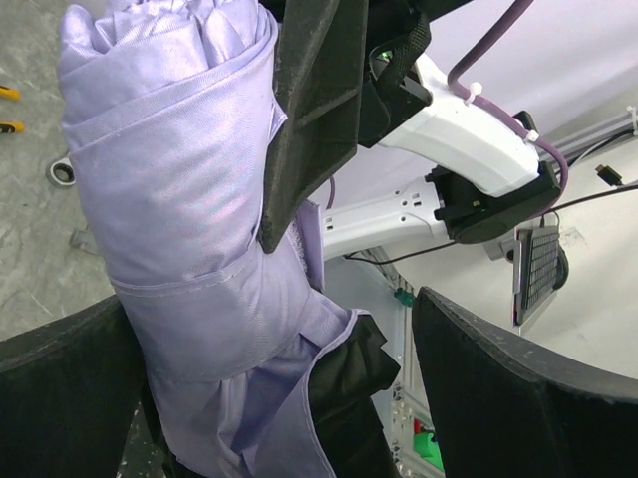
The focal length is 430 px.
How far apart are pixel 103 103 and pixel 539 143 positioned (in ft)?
1.298

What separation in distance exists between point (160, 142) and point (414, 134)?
0.923ft

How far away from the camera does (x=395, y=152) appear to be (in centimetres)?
77.1

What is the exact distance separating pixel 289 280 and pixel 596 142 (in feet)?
2.361

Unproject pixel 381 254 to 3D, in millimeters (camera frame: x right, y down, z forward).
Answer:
(149, 37, 1042)

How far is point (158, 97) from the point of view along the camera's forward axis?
0.076 m

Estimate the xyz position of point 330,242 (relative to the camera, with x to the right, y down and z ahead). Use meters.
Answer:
(0.013, 0.004, 0.511)

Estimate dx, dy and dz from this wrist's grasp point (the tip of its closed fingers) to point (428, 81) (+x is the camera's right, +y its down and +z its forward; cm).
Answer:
(9.0, -13.2, 16.3)

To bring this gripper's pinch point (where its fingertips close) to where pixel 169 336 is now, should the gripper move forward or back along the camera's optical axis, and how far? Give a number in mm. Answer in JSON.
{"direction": "back", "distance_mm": 51}

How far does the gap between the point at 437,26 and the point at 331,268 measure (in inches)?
18.44

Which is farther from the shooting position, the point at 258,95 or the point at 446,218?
the point at 446,218

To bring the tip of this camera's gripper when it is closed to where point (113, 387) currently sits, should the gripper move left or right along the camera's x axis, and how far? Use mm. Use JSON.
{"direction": "left", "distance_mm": 42}

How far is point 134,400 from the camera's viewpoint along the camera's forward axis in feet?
0.402

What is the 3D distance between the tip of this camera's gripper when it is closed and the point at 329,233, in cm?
36.5

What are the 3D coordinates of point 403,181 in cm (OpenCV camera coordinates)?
(15.7, -10.7, 81.3)

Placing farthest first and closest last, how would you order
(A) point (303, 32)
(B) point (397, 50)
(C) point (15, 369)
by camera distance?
(B) point (397, 50) > (A) point (303, 32) > (C) point (15, 369)

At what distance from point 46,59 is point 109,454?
0.607 meters

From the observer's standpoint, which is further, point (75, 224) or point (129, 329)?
point (75, 224)

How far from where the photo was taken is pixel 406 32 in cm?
24.5

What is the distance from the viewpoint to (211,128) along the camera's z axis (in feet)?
0.271

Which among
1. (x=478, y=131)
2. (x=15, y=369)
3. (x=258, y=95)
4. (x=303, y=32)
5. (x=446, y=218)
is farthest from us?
(x=446, y=218)

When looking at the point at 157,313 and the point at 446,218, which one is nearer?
the point at 157,313

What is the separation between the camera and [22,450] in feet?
0.243

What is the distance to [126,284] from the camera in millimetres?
94

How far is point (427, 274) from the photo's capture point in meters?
1.225

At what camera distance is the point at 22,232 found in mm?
448

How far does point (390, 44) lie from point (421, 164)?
54.9cm
